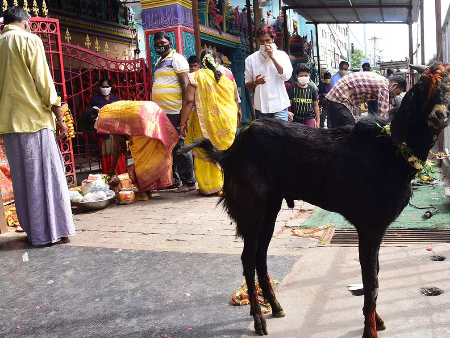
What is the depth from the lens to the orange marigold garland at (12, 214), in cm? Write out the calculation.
Edges: (10, 205), (15, 227)
True size across the line of sight ≈ 28.4 cm
Apparent size = √((15 − 10)² + (227 − 205)²) = 23 px
Focal length ≈ 410 px
Distance = focal length × true size / apparent size = 410 × 28.4 / 23 = 506.3 cm
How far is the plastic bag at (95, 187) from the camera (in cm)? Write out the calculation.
Edges: (81, 188), (105, 183)
True size across the line of sight ≈ 36.3 cm
Apparent size = √((105 − 81)² + (188 − 183)²) = 25 px
Distance = focal length × true size / apparent size = 410 × 36.3 / 25 = 595.3 cm
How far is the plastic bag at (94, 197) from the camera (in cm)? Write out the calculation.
Edges: (82, 199), (106, 195)
True size across the line of sight ≈ 35.8 cm
Apparent size = √((106 − 82)² + (199 − 195)²) = 24 px
Distance = focal length × true size / apparent size = 410 × 35.8 / 24 = 611.6 cm
